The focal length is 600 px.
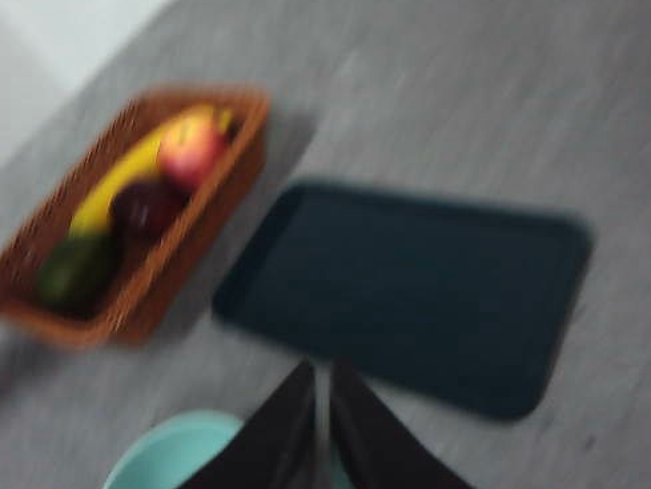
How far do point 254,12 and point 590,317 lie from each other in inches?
24.59

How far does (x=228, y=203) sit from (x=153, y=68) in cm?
36.4

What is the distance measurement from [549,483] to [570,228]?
0.172m

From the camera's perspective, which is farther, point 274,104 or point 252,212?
point 274,104

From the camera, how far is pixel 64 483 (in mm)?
453

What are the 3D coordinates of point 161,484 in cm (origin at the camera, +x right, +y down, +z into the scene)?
(-10.5, 15.3, 38.7)

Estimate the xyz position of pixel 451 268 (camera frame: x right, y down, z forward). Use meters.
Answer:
(0.093, 0.018, 0.442)

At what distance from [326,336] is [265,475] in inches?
14.50

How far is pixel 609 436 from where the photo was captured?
342 mm

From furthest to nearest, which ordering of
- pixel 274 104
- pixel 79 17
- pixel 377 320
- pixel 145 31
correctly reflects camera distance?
pixel 79 17 → pixel 145 31 → pixel 274 104 → pixel 377 320

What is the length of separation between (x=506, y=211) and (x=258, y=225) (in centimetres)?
22.0

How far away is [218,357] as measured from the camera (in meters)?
0.473

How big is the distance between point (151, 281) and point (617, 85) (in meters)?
0.409

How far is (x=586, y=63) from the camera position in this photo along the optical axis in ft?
1.722

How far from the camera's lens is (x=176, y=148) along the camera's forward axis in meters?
0.538

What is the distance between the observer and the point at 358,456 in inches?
3.35

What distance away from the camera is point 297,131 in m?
0.617

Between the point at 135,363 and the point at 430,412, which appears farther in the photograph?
the point at 135,363

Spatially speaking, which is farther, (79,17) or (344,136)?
(79,17)

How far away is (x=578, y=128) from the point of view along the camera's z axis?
484mm

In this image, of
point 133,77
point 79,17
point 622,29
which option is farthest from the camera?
point 79,17

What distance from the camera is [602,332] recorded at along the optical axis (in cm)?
37.8

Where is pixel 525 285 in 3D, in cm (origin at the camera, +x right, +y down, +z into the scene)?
(13.6, 2.8, 41.1)
